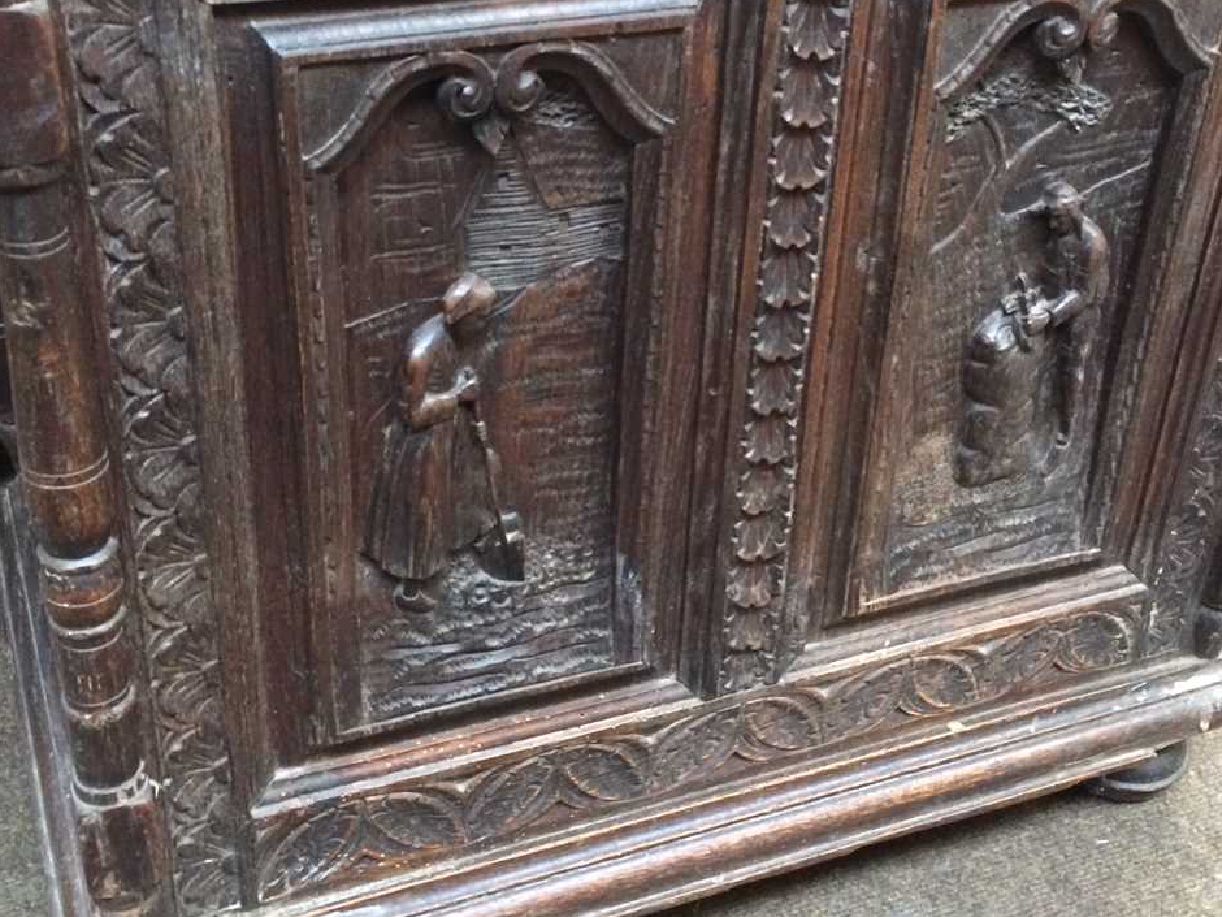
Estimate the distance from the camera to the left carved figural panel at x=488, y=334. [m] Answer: 1.62 metres.
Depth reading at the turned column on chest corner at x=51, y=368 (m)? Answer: 1.48 metres.
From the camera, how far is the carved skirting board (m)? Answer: 1.81 metres.
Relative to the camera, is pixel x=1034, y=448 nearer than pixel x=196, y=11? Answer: No.
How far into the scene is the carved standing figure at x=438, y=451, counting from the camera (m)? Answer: 1.63 metres.
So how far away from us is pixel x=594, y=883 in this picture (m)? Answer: 1.80 metres.
